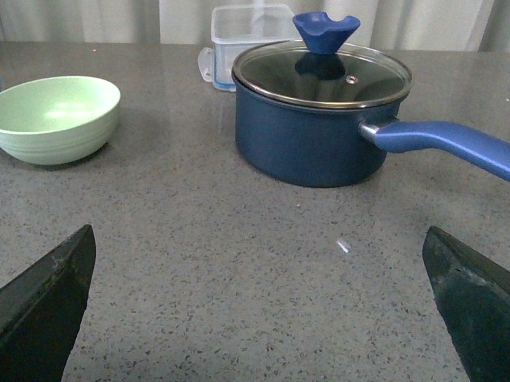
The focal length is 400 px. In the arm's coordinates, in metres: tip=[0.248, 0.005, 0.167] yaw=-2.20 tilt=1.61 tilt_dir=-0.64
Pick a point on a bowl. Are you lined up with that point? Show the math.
Bowl: at (53, 121)
Spot straight below the gripper: below the picture
Gap right in the picture ~ -0.206 m
Gap up in the picture ~ 0.347 m
Picture right, in the arm's axes = (cos(yaw), sin(yaw)) = (cos(-2.20), sin(-2.20)) = (-0.589, -0.808)
Picture up, in the arm's axes = (-sin(yaw), cos(yaw)) = (0.808, -0.589)
Move = gap right * picture right + gap up * picture up = -0.206 * (-0.589, -0.808) + 0.347 * (0.808, -0.589) = (0.402, -0.038) m
Target = tip + move = (0.248, 0.005) + (0.402, -0.038) = (0.650, -0.033) m
Length of the move = sqrt(0.402**2 + (-0.038)**2) = 0.404 m
Lined up (within 0.02 m)? 0.404 >= 0.02, so no
